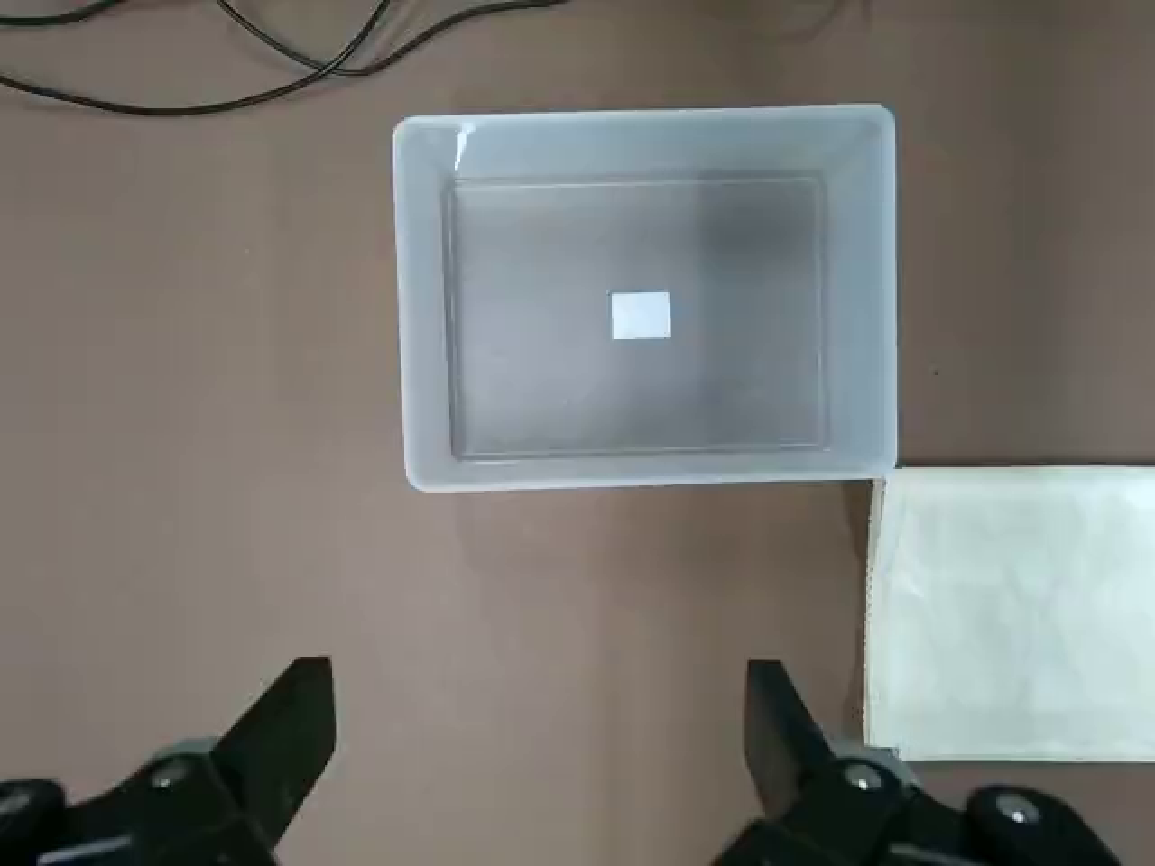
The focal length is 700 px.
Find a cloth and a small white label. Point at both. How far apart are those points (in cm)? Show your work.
Cloth: pixel (1013, 576), depth ≈ 55.7 cm
Small white label: pixel (639, 314), depth ≈ 55.5 cm
Difference in the image plane ≈ 36.5 cm
Depth difference = 55.7 - 55.5 = 0.2 cm
Total distance = sqrt(difference in the image plane^2 + depth difference^2) = sqrt(36.5^2 + 0.2^2) = 36.5 cm
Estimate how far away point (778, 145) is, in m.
0.500
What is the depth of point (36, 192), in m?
0.547
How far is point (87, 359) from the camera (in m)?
0.554
